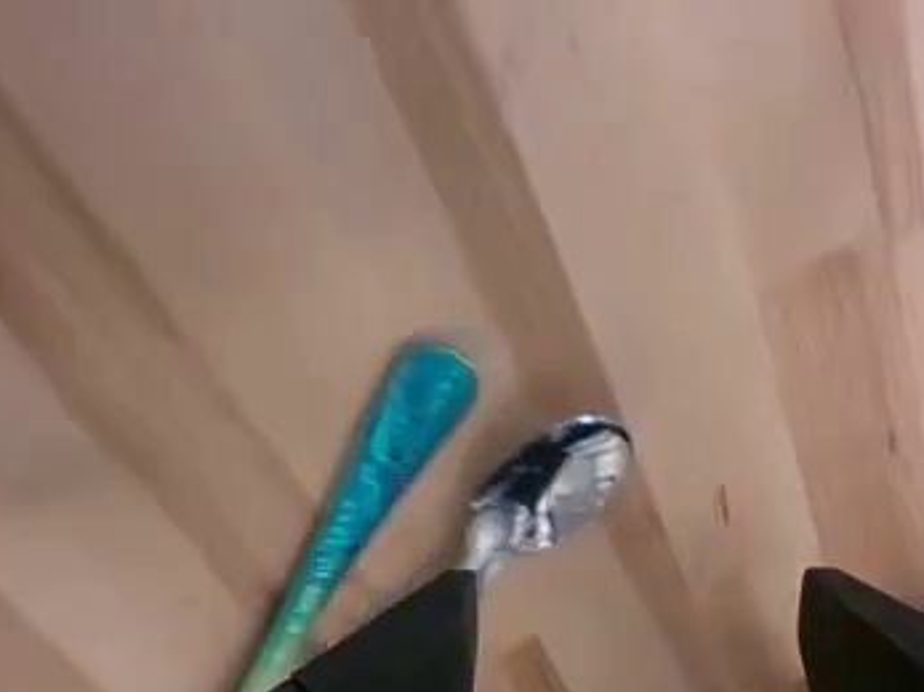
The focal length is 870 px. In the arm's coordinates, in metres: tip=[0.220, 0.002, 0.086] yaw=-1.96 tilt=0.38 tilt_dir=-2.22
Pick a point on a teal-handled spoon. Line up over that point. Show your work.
Teal-handled spoon: at (427, 395)
Where the gripper would land: (471, 379)
Error right in the picture ≈ -0.010 m
Error up in the picture ≈ -0.002 m
Picture right, in the arm's axes = (cos(yaw), sin(yaw)) = (cos(-1.96), sin(-1.96)) = (-0.379, -0.925)
Picture up, in the arm's axes = (-sin(yaw), cos(yaw)) = (0.925, -0.379)
Move = error right × picture right + error up × picture up = -0.010 × (-0.379, -0.925) + (-0.002) × (0.925, -0.379) = (0.002, 0.010) m
Target = tip + move = (0.220, 0.002) + (0.002, 0.010) = (0.222, 0.012) m
Distance to move = √(0.002² + 0.010²) = 0.010 m
Lined up already (within 0.02 m)? 0.010 < 0.02, so yes
